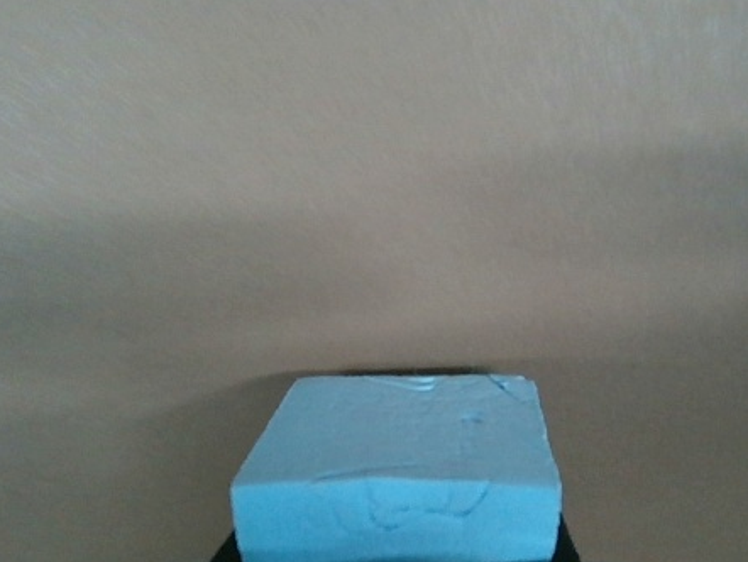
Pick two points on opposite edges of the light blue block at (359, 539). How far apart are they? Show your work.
Actual size ≈ 5.7 cm
Opposite edges: (237, 539), (555, 539)
Size in pixels = 555 − 237 = 318 px
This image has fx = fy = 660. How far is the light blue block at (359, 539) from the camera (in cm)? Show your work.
Depth = focal length × actual size ÷ size in pixels = 660 × 5.7 ÷ 318 = 11.8 cm
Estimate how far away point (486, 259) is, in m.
0.172
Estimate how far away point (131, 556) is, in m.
0.177
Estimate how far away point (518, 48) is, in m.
0.163
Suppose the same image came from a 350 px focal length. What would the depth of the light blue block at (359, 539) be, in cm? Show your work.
Depth = focal length × actual size ÷ size in pixels = 350 × 5.7 ÷ 318 = 6.3 cm
